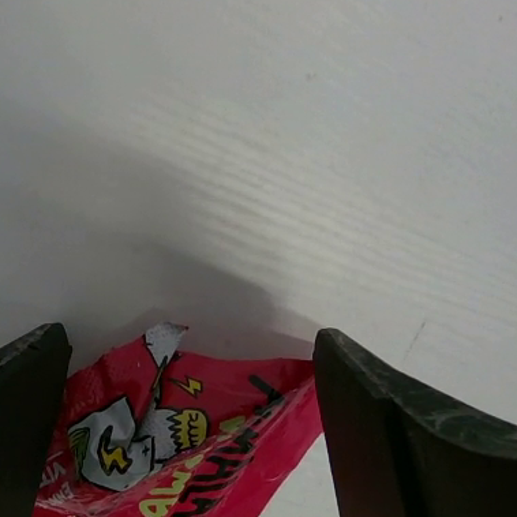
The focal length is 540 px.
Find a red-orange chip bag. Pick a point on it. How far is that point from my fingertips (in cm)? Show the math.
Where the fingertips would meet: at (187, 339), depth ≈ 14.9 cm
Red-orange chip bag: at (176, 444), depth ≈ 14.1 cm
Ahead = object depth − fingertip depth = 14.1 − 14.9 = -0.8 cm
Right of the fingertips ≈ -0.3 cm
Down from the fingertips ≈ 2.7 cm
Straight-line distance = √(ahead² + right² + down²) = √((-0.8)² + (-0.3)² + 2.7²) = 2.8 cm
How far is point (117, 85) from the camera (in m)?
0.137
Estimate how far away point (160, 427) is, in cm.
14.1
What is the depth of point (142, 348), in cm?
14.6
